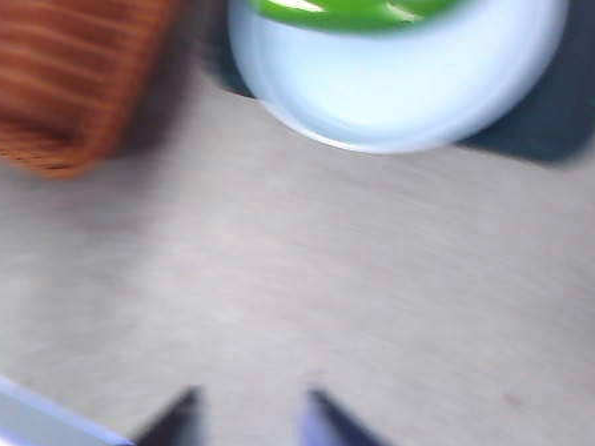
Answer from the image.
Seen from the gripper's frame, the fingertips reach the pepper at (364, 1) by moving 2.8 inches right, 4.0 inches up and 12.2 inches forward.
